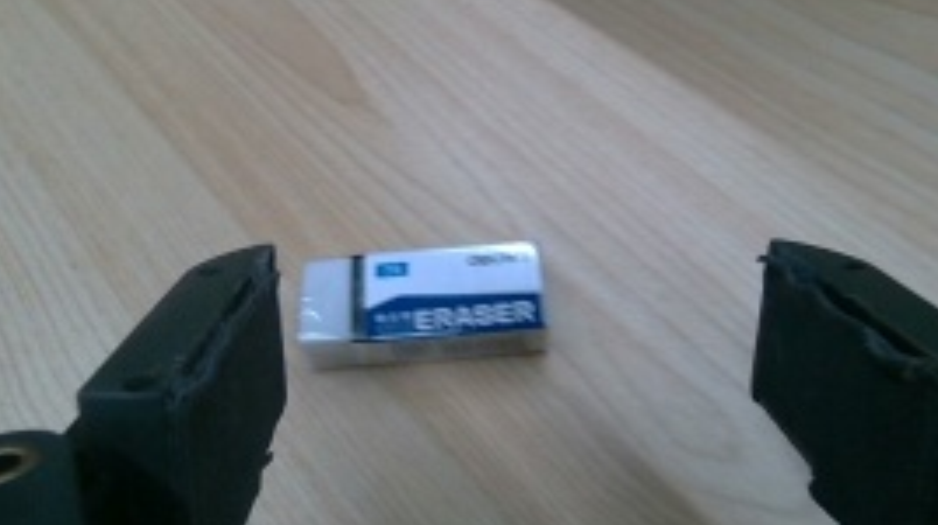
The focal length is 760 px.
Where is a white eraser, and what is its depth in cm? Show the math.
Position in the image: (446, 299)
Edge pixels: (304, 314), (541, 295)
Size in the image = sqrt((541 - 304)^2 + (314 - 295)^2) = 238 px
Real size: about 4.2 cm
Depth = focal length * real size / size in the image = 760 * 4.2 / 238 = 13.4 cm
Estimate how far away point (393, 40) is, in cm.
18.5
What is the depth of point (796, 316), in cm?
8.8
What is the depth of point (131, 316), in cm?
14.9
